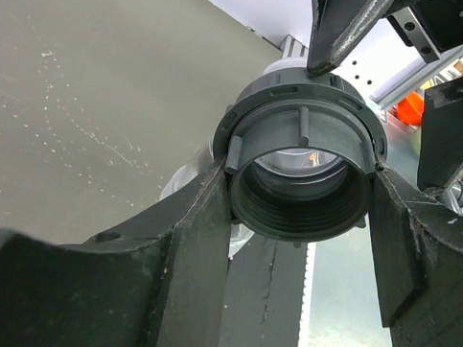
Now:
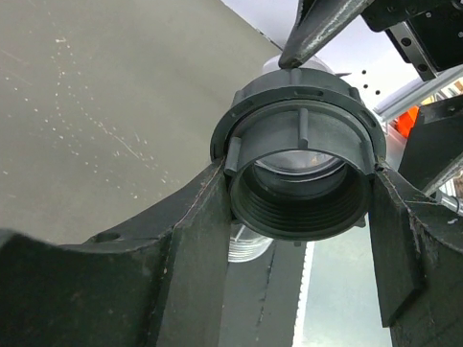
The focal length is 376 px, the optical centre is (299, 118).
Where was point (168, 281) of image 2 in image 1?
on the gripper
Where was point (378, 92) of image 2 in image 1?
[369, 82]
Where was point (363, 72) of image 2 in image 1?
[354, 63]
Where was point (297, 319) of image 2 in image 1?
[302, 314]
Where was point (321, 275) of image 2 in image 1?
[325, 269]
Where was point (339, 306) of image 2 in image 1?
[345, 298]
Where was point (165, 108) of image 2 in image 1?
[157, 114]
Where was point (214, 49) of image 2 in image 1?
[204, 50]
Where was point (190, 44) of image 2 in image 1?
[179, 47]
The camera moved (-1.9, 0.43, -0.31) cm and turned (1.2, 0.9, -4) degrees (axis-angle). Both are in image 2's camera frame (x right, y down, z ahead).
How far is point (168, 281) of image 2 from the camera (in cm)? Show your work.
Match in image 1: it moves with the camera, so can't triangulate
Depth ≈ 7.3 cm
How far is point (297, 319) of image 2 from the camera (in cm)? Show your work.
Match in image 1: (302, 314)
Lens distortion: small
With the camera's turn undone = (302, 314) rotated by (-1.2, -0.9, 4) degrees = (282, 324)
Shift in x = 282 - 297 = -15 px
Pixels from centre = 282 - 299 = -17 px
Depth = (focal length × move right - pixels from centre × move ahead) / shift = (376 × (-1.9) - (-17) × (-0.31)) / (-15) = (-714.4 - 5.27) / (-15) = -719.67 / (-15) = 48.0 cm
